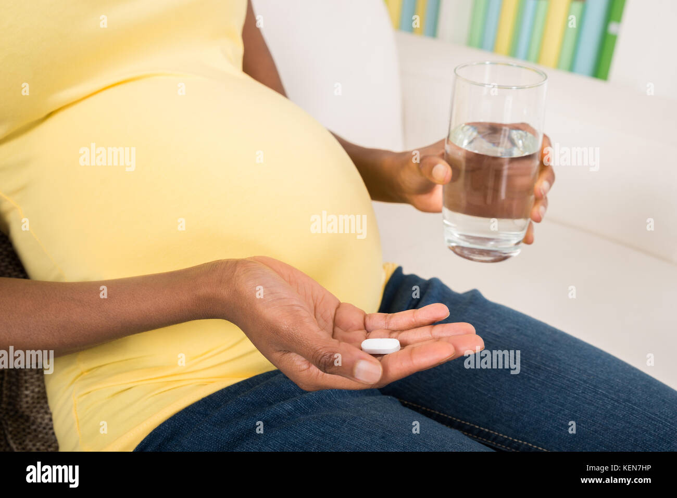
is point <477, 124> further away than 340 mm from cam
Yes

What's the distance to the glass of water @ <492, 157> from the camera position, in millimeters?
664 mm

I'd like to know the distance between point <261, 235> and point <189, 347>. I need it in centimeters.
9.0 cm

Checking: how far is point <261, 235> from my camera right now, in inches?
25.6 in

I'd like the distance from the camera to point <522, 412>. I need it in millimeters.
694 mm

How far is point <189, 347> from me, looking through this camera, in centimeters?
65.1 cm

